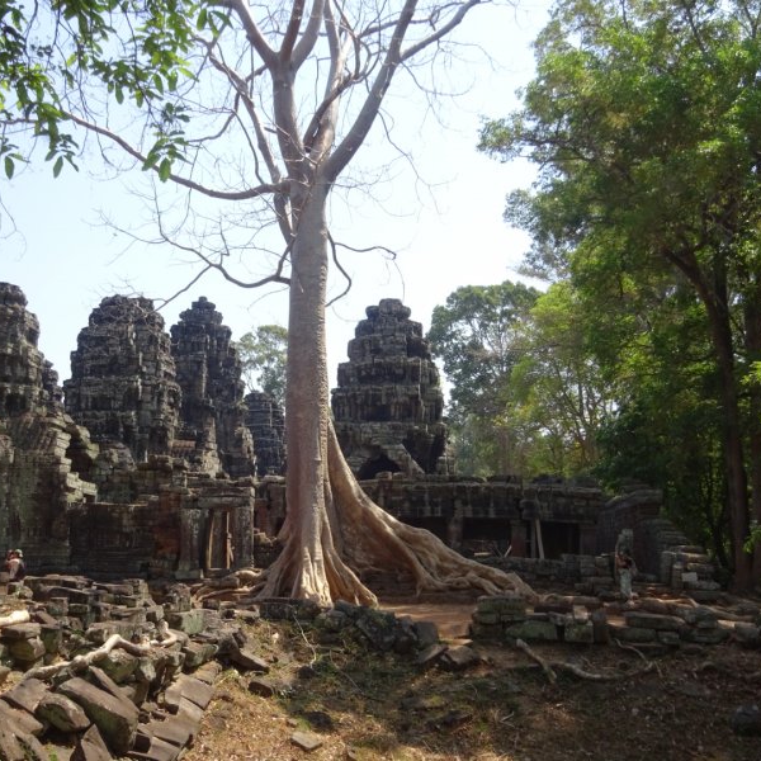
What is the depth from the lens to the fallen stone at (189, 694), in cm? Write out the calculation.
Edge pixels: (164, 692), (214, 692)
Physical size across the view ~ 38.4 cm
Size in pixels = 214 - 164 = 50 px
Focal length ~ 840 px
Distance = focal length * physical size / size in pixels = 840 * 38.4 / 50 = 645.1 cm
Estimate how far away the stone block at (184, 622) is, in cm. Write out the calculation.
Edge pixels: (166, 619), (205, 619)
Physical size across the view ~ 36.2 cm
Size in pixels = 205 - 166 = 39 px
Distance = focal length * physical size / size in pixels = 840 * 36.2 / 39 = 779.7 cm
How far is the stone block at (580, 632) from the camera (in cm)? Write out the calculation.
Edge pixels: (563, 634), (594, 633)
Physical size across the view ~ 32.1 cm
Size in pixels = sqrt((594 - 563)**2 + (634 - 633)**2) = 31 px
Distance = focal length * physical size / size in pixels = 840 * 32.1 / 31 = 869.8 cm
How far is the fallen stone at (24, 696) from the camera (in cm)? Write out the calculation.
Edge pixels: (35, 678), (16, 708)
Physical size across the view ~ 20.4 cm
Size in pixels = sqrt((35 - 16)**2 + (708 - 678)**2) = 36 px
Distance = focal length * physical size / size in pixels = 840 * 20.4 / 36 = 476.0 cm
